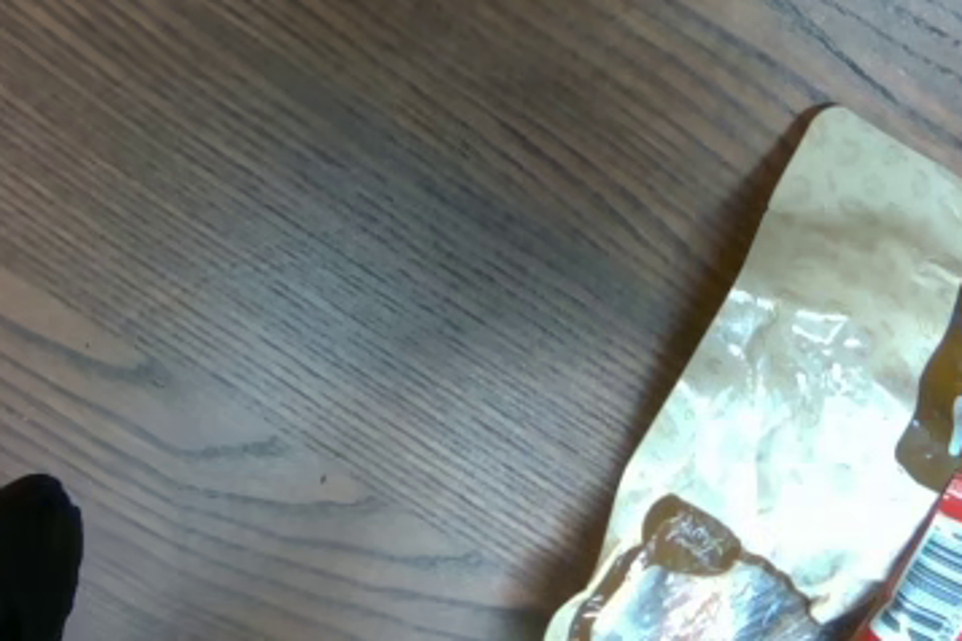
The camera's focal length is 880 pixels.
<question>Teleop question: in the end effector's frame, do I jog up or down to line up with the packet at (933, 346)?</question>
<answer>down</answer>
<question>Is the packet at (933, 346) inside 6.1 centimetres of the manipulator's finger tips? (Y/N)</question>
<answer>N</answer>
